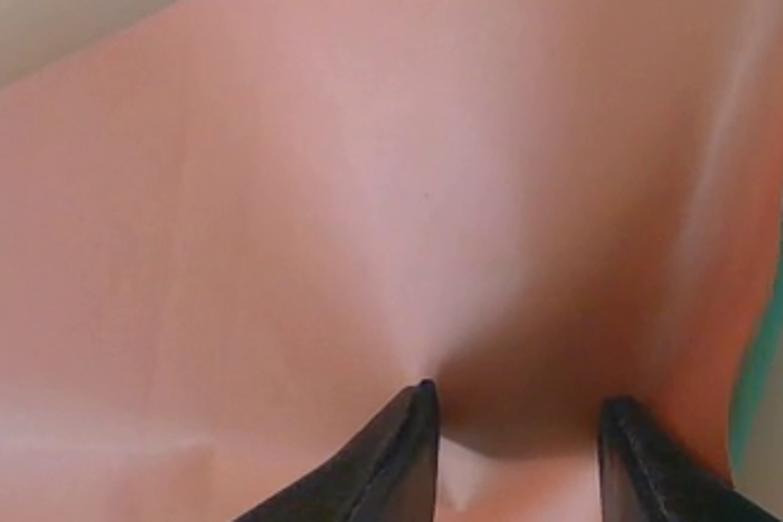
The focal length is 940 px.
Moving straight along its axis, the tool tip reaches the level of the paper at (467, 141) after 2.9 cm.
